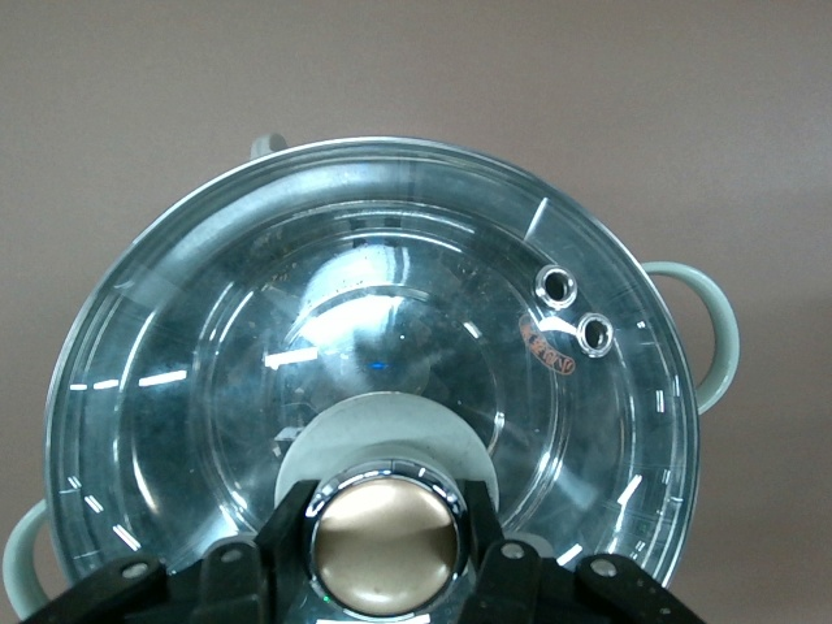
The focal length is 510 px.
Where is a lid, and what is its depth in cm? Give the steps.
Position in the image: (333, 272)
Opposite edges: (60, 359), (684, 360)
Span in pixels = √((684 − 60)² + (360 − 359)²) = 624 px
Actual span ≈ 23.0 cm
Distance from the camera = focal length × actual span ÷ span in pixels = 510 × 23.0 ÷ 624 = 18.8 cm
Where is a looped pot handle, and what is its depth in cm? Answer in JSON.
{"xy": [718, 380], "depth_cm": 20.6}
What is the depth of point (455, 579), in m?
0.135
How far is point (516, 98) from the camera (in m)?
0.310
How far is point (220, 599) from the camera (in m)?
0.093
